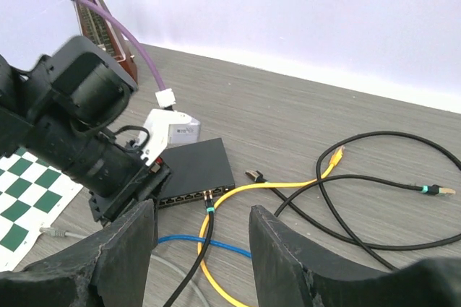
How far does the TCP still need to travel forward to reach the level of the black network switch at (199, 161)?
25.3 cm or so.
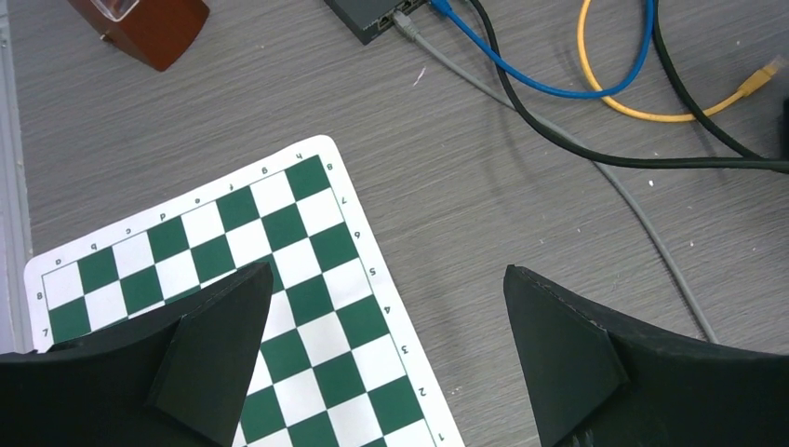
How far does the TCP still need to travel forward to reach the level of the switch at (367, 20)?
33.5 cm or so.
